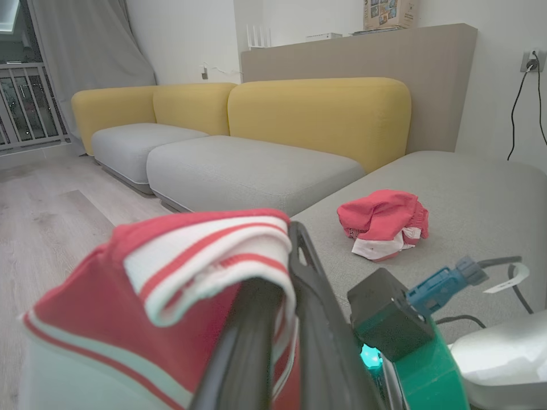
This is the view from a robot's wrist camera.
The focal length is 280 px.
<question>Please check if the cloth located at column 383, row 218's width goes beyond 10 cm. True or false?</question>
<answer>True.</answer>
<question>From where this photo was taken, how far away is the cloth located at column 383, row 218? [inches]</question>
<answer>20.0 in.</answer>
